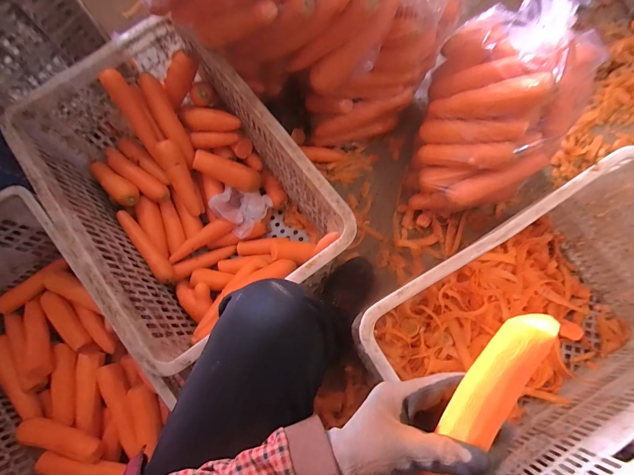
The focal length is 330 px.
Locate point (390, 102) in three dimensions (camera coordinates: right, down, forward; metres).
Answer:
(0.145, -0.267, 0.679)

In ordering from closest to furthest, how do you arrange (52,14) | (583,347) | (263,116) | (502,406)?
(502,406), (263,116), (52,14), (583,347)

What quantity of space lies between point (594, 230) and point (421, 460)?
0.622 meters

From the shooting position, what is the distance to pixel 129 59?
1.910ft

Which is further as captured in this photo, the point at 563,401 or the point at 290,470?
the point at 563,401

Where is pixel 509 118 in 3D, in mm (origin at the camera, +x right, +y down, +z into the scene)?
(328, -203, 585)

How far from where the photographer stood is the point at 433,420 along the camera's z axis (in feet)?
0.938

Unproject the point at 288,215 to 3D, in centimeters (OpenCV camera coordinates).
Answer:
(-6.5, -4.9, 75.4)

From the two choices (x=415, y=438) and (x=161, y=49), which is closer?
(x=415, y=438)

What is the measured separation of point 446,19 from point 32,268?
88.6 centimetres

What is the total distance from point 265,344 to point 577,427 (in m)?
0.565

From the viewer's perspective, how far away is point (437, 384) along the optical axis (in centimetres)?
28.6

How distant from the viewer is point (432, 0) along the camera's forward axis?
551 millimetres

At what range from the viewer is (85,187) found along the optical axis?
618 millimetres

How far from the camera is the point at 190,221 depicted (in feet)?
2.280

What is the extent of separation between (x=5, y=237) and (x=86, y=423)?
14.51 inches

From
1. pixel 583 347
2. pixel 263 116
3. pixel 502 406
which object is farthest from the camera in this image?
pixel 583 347

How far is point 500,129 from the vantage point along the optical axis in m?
0.602

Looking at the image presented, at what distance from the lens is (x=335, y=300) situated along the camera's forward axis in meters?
0.659

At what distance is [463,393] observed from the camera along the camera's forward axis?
0.862 feet

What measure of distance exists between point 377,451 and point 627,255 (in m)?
0.642

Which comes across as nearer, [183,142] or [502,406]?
[502,406]

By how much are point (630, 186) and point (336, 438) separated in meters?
0.615
